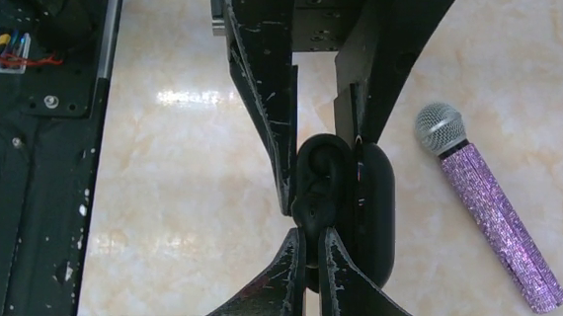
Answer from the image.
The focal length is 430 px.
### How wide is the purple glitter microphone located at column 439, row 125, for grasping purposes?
3.8 cm

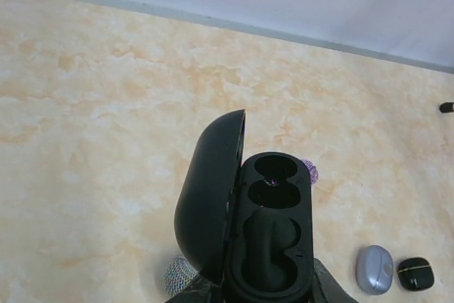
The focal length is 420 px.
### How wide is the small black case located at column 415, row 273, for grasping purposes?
4.5 cm

